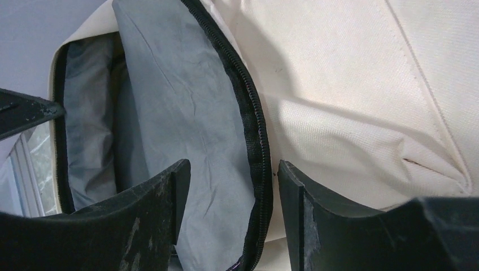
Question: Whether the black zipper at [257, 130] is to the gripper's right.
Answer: yes

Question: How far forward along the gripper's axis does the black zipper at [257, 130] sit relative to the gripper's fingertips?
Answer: 13 millimeters forward.

